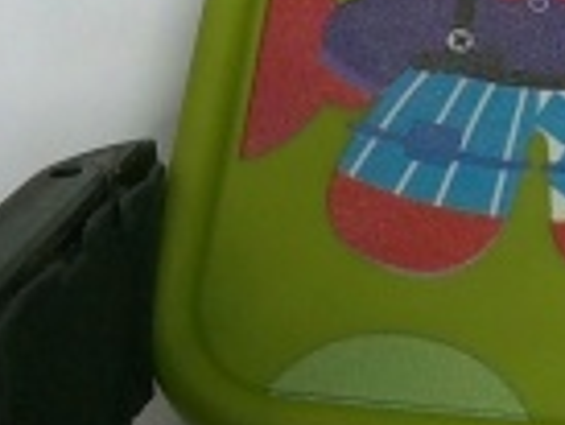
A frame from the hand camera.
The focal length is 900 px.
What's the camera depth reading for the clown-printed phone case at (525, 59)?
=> About 9.0 cm
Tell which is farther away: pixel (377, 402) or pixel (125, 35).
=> Pixel (125, 35)
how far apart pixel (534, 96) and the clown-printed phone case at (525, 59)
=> About 0.4 cm
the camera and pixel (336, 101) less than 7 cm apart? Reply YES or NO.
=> NO
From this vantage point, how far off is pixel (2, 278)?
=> About 7.1 cm
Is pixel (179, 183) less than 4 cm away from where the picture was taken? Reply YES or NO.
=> NO
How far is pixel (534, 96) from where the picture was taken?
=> About 8.9 cm
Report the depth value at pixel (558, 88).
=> About 8.9 cm
